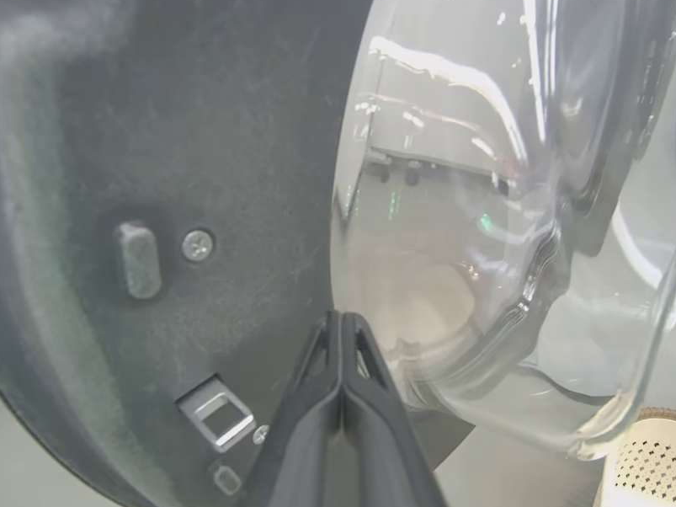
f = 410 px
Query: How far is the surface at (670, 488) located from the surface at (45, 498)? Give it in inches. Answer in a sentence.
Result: My estimate is 31.7 inches.
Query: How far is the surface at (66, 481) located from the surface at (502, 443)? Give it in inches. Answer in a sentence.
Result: My estimate is 24.2 inches.
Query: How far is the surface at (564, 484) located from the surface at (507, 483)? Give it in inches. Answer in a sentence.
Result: My estimate is 2.9 inches.
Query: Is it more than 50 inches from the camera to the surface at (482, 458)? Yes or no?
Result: No.
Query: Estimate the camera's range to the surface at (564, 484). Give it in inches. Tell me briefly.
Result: 19.5 inches from the camera.
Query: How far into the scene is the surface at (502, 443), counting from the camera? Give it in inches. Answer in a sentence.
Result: I'd say 21.8 inches.
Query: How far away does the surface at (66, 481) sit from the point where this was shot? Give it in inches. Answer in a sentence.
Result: It's about 21.3 inches away.
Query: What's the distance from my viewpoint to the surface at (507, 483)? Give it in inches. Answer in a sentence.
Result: I'd say 19.9 inches.
